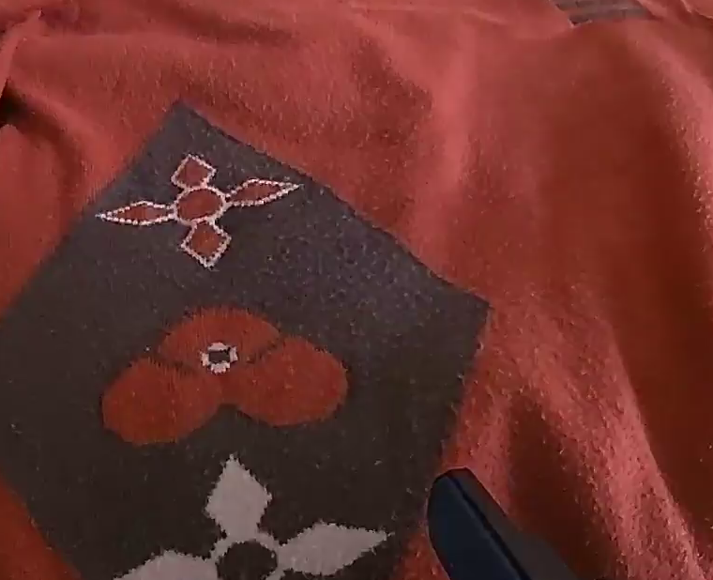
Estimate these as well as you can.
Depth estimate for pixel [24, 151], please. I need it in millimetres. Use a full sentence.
Pixel [24, 151] lies at roughly 208 millimetres from the camera.
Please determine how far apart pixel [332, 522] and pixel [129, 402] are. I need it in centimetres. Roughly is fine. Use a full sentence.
A straight line from pixel [332, 522] to pixel [129, 402] would be 7 centimetres long.
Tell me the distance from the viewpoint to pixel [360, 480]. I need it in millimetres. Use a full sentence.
The camera sees pixel [360, 480] at a depth of 150 millimetres.
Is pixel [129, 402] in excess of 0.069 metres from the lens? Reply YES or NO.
YES
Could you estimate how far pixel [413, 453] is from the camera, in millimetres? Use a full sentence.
Seen from the camera, pixel [413, 453] lies at a depth of 156 millimetres.
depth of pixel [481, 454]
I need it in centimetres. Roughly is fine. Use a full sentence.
Along the camera's viewing axis, pixel [481, 454] is 16 centimetres out.
